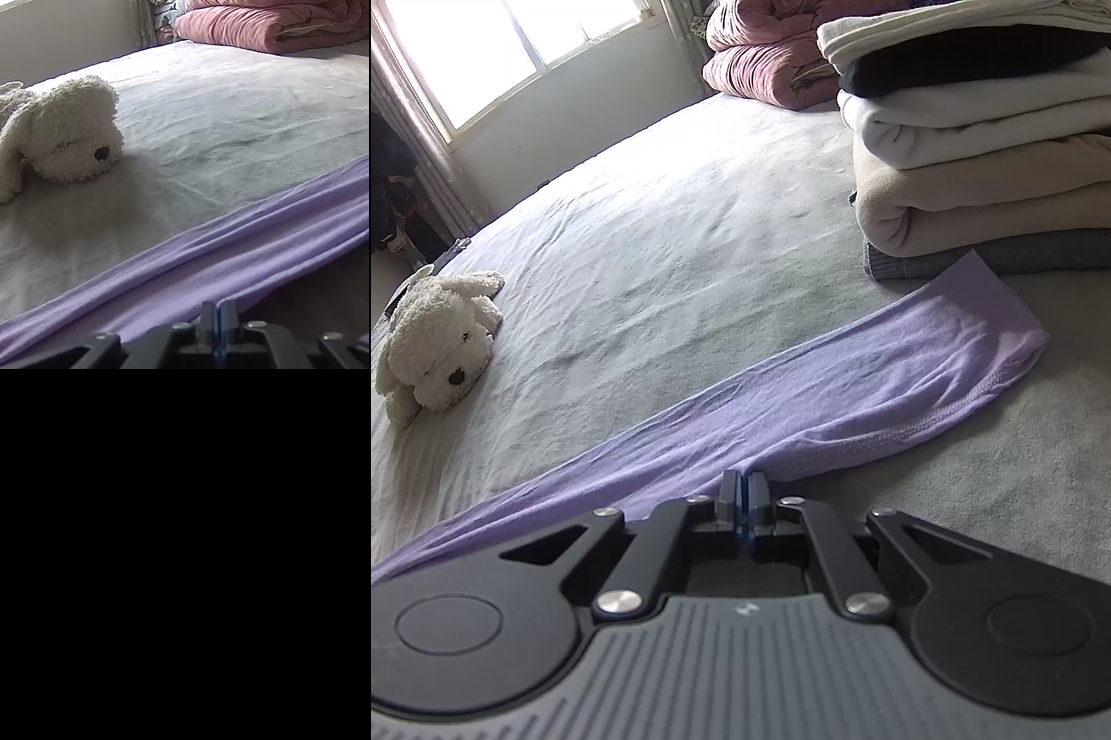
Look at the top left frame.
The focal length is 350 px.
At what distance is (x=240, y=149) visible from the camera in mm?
396

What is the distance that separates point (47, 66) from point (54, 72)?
6.8 centimetres

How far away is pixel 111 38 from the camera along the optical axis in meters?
2.269

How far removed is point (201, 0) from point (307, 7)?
0.430 m

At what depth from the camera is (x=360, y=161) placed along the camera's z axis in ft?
1.080

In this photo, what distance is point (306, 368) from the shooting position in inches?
2.73

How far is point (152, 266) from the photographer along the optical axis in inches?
9.16

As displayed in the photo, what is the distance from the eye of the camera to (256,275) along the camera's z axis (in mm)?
212

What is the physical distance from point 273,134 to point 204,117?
12.6cm

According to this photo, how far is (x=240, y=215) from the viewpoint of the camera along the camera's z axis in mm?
280

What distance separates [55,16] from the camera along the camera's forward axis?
2.098 metres

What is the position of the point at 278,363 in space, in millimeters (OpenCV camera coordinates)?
(22, 42, 73)

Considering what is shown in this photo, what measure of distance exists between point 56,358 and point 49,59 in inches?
96.94

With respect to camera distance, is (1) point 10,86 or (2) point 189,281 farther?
(1) point 10,86

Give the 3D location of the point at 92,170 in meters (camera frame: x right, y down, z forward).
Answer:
(-0.107, -0.017, 0.398)

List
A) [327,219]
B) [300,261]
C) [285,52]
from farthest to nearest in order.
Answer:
[285,52] > [327,219] > [300,261]

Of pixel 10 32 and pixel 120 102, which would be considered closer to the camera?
pixel 120 102

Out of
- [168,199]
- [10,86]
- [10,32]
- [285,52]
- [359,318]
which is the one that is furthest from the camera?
[10,32]

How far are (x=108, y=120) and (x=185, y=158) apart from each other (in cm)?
10.5

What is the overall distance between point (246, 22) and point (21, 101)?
0.746 metres

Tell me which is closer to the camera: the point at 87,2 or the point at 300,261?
the point at 300,261

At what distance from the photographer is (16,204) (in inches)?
14.80

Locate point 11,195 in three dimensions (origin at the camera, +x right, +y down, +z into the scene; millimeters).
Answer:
(-207, 8, 385)
